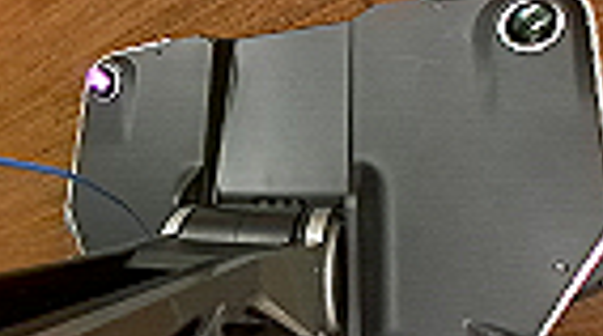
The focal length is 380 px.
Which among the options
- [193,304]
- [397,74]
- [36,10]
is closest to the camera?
[193,304]

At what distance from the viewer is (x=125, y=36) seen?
854 millimetres

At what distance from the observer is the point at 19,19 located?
0.982 metres

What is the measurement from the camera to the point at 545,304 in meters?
0.347

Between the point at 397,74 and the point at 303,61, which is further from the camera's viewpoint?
the point at 303,61

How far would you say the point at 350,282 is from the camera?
1.135 feet

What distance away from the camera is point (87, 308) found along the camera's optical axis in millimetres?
144

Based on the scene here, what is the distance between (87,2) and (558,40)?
968 millimetres

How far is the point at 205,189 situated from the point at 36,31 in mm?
830

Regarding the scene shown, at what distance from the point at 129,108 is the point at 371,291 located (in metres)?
0.401

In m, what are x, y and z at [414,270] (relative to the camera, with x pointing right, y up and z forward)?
(0.107, -0.097, 0.373)

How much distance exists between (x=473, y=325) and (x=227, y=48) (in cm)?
43.0

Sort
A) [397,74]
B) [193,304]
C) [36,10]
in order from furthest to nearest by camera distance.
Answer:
[36,10] > [397,74] > [193,304]

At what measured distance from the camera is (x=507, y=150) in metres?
0.373

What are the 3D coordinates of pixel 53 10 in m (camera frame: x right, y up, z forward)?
(-0.631, 0.401, 0.940)

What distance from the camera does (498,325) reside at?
1.164 feet

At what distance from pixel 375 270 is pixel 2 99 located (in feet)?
3.605

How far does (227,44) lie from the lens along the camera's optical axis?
1.707 ft

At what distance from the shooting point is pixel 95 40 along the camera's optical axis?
34.79 inches

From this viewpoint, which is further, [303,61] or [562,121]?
[303,61]

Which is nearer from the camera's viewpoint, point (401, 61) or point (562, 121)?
point (562, 121)

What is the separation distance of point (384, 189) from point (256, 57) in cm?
24.7

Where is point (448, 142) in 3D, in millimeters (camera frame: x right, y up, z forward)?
(144, 25, 387)
